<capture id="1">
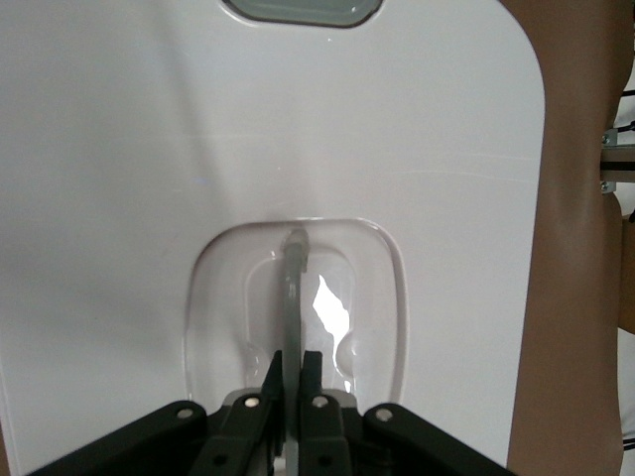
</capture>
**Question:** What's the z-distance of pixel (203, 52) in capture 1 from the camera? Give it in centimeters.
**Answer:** about 21.1 cm

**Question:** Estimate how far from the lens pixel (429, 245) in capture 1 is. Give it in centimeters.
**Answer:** about 29.9 cm

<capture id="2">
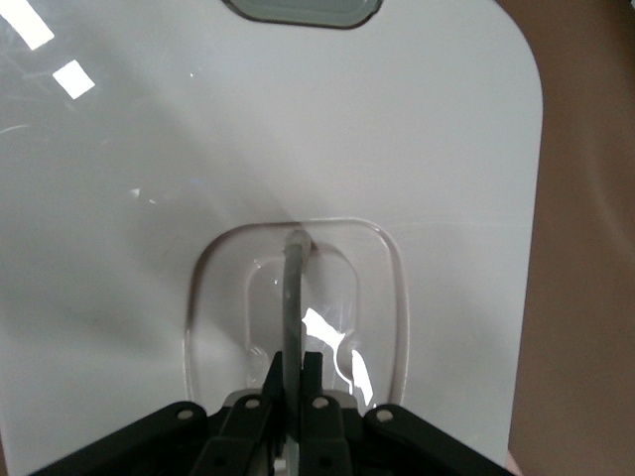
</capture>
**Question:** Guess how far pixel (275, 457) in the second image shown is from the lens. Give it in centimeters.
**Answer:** about 12.6 cm

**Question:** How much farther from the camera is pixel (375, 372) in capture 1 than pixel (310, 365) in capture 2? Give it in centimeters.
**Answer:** 14.4 cm

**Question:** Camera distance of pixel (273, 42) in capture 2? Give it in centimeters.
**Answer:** about 18.7 cm

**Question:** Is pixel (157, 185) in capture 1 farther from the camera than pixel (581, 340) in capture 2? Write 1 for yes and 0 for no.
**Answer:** 0

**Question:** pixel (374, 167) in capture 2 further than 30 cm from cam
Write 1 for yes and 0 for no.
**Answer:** 0

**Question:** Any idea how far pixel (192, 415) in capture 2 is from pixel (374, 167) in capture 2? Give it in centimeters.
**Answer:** about 13.2 cm

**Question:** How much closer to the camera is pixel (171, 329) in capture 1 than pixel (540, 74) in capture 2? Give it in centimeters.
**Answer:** 22.0 cm

